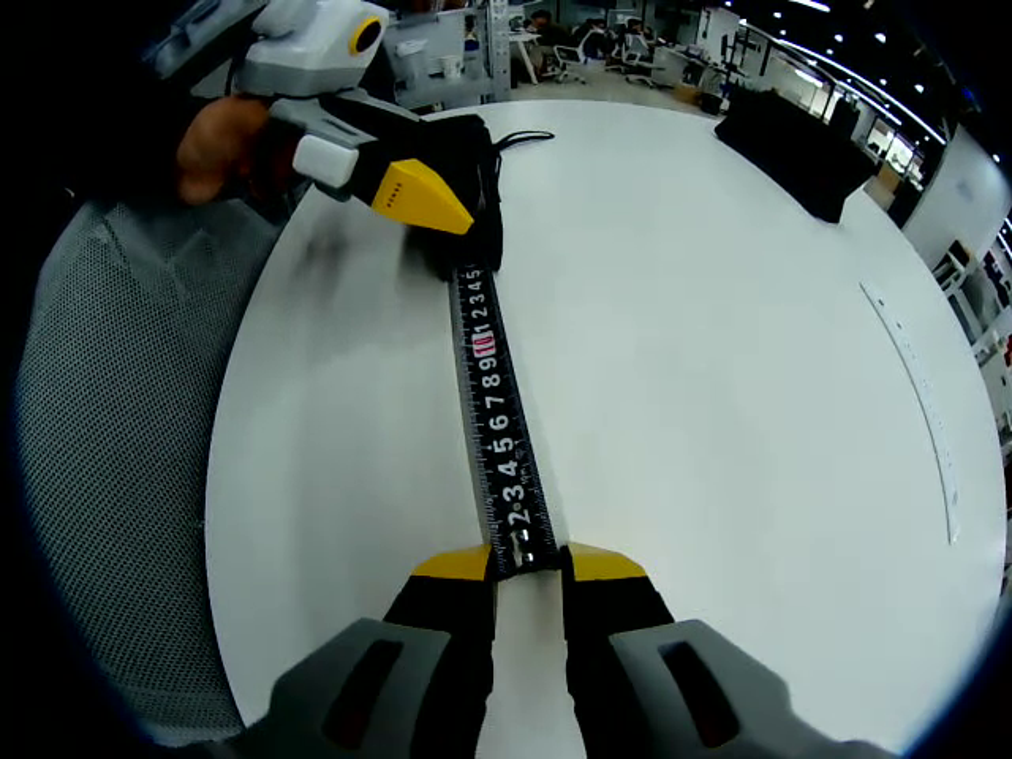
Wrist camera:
the dark numbered blade @ (503, 467) est. width:
23 millimetres
